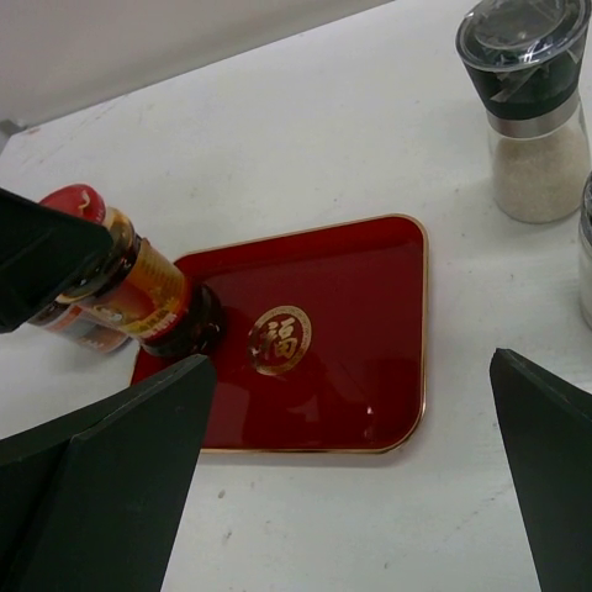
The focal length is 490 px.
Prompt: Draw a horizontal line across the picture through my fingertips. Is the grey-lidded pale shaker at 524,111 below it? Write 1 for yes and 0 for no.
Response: 0.

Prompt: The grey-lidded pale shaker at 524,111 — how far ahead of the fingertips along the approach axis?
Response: 151 millimeters.

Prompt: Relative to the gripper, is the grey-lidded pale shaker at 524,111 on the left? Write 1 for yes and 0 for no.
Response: 0

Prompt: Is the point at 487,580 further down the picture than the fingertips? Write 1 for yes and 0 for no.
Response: 1.

